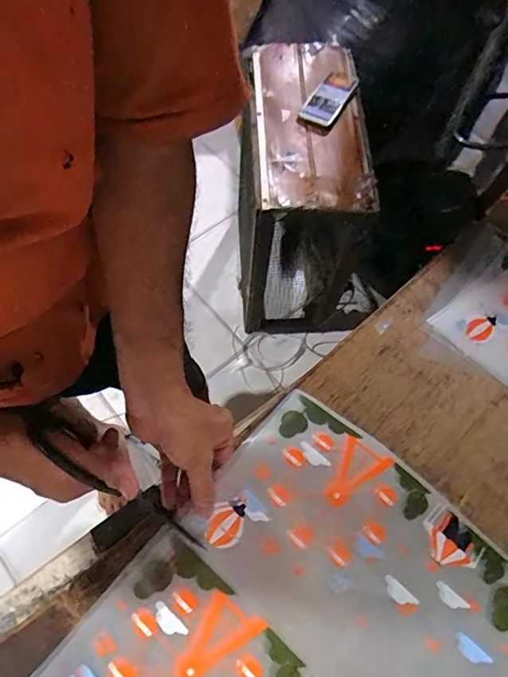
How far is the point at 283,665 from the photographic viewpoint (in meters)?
0.432

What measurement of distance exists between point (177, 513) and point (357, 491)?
0.595ft

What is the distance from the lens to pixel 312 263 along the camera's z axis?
1.387 m

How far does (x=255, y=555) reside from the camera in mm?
455

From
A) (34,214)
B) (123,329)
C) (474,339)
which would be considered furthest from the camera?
(474,339)

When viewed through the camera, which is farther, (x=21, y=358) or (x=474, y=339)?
(x=474, y=339)

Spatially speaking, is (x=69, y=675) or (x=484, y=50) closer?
(x=69, y=675)

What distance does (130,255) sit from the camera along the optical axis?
389 millimetres

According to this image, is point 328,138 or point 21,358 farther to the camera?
point 328,138

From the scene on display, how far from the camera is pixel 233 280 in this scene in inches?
58.86

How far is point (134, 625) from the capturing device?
1.409 feet

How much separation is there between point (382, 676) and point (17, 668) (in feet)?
1.063

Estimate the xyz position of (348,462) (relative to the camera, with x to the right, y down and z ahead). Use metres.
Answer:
(0.097, 0.128, 0.491)

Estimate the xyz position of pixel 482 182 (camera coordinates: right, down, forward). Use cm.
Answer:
(77.3, -52.7, 161.1)

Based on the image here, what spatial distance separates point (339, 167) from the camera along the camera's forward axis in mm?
952

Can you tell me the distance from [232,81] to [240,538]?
1.312 feet

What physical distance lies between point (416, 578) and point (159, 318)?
35.6 centimetres

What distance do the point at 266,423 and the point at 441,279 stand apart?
0.311 m

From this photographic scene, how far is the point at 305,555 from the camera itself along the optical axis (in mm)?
462

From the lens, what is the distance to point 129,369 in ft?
1.333

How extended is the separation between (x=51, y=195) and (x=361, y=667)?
47.1cm

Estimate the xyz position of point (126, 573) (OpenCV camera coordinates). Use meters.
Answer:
(-0.118, 0.217, 0.440)

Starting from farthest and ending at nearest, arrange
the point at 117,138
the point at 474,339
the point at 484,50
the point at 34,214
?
the point at 484,50 → the point at 474,339 → the point at 117,138 → the point at 34,214
